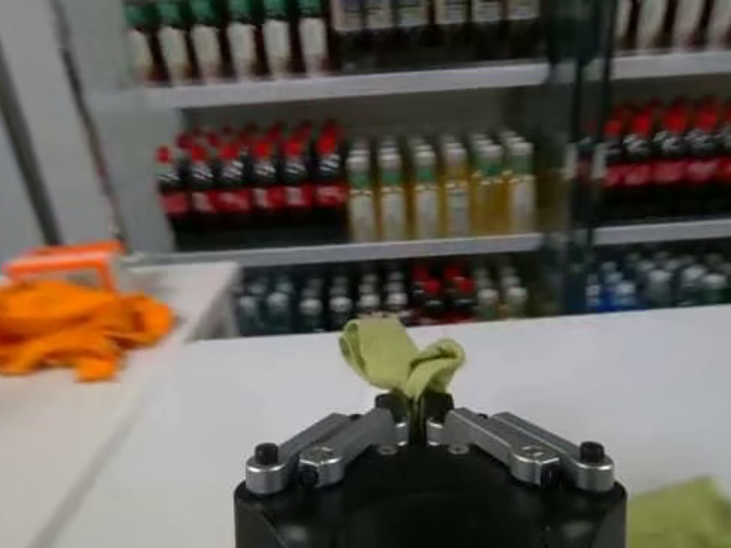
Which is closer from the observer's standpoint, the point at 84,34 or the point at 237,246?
the point at 84,34

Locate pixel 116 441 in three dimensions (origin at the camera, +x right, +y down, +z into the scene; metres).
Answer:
(-0.249, 0.168, 0.497)

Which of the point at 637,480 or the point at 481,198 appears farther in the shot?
the point at 481,198

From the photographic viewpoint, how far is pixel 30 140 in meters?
1.615

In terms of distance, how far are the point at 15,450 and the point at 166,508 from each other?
201 millimetres

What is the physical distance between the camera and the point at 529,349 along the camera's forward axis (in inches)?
22.71

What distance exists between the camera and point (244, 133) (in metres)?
1.173

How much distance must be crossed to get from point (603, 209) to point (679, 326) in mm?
566

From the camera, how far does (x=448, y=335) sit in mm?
620

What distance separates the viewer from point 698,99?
3.906 feet

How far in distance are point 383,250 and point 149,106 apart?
57.2cm

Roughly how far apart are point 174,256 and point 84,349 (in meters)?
0.522

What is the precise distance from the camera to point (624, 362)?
53.8 cm

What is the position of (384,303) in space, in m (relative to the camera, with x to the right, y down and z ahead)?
(0.048, 0.071, 1.197)

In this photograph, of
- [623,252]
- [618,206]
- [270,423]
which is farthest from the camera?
[623,252]

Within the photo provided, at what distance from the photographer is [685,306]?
115.0 cm

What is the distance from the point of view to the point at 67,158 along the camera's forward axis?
63.96 inches

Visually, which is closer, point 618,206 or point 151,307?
point 151,307

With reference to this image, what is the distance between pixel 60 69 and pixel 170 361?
1.359 meters

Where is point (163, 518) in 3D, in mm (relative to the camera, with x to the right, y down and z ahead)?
(-166, 201, 405)

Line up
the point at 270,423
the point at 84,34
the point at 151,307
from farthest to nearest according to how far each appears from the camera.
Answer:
the point at 84,34 > the point at 151,307 > the point at 270,423

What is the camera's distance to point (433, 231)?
1.109 metres

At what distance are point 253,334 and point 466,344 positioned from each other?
0.725 meters
